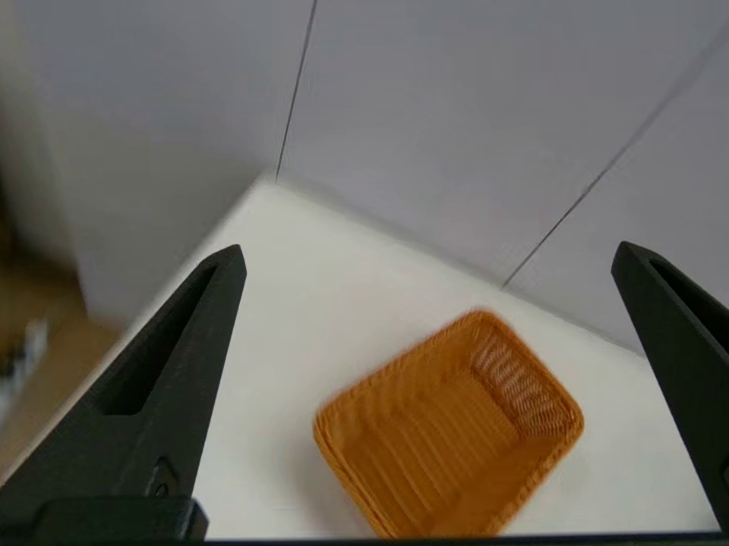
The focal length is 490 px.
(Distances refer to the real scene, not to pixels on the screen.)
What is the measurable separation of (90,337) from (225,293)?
1419mm

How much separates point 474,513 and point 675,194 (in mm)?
435

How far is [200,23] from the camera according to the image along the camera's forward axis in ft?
2.022

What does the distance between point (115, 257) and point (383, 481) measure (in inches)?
33.12

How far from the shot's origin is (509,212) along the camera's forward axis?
660 mm

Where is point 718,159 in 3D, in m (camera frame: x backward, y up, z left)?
(-0.512, 0.126, -0.393)

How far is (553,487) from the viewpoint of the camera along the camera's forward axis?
0.591 meters

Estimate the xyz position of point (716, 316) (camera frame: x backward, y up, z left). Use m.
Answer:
(-0.088, -0.008, -0.068)

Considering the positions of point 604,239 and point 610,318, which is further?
point 610,318

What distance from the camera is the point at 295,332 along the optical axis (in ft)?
2.040

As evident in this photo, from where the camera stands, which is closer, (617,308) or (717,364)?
(717,364)

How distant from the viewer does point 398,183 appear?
689mm

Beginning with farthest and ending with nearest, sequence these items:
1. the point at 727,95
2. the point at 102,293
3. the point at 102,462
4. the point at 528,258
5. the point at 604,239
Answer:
the point at 102,293
the point at 528,258
the point at 604,239
the point at 727,95
the point at 102,462

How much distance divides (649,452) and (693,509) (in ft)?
0.285

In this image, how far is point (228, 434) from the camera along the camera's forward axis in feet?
1.722

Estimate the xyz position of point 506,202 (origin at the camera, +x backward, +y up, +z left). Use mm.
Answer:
(-649, 95, -192)

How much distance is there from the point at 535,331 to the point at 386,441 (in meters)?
0.316

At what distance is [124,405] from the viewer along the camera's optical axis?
82mm

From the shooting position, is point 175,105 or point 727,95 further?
point 175,105

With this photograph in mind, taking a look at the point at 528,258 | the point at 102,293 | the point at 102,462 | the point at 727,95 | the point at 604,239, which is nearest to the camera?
the point at 102,462

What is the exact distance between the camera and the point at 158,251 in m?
1.029

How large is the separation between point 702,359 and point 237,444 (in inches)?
19.95

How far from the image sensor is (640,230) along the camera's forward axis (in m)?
0.608
